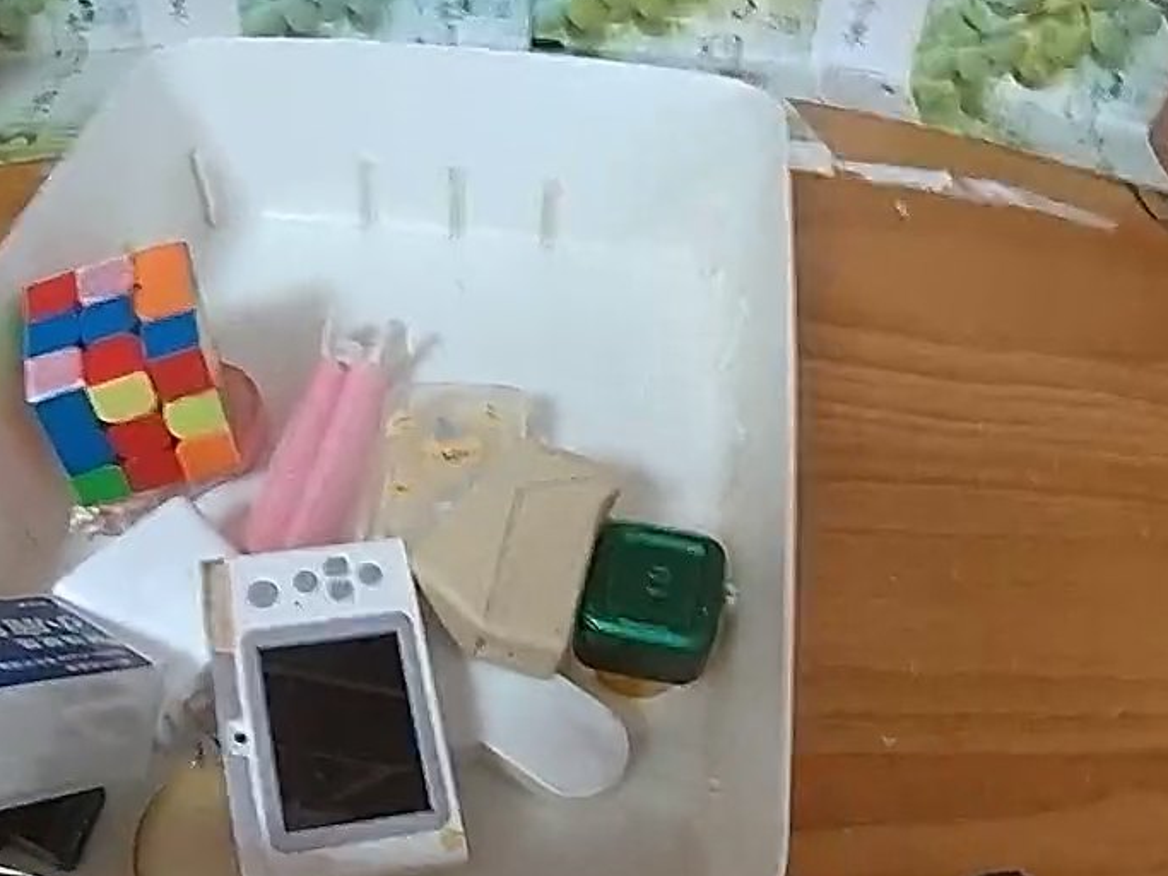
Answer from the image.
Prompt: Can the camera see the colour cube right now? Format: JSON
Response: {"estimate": true}

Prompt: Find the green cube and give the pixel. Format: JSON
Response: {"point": [655, 604]}

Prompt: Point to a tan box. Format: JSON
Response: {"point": [525, 536]}

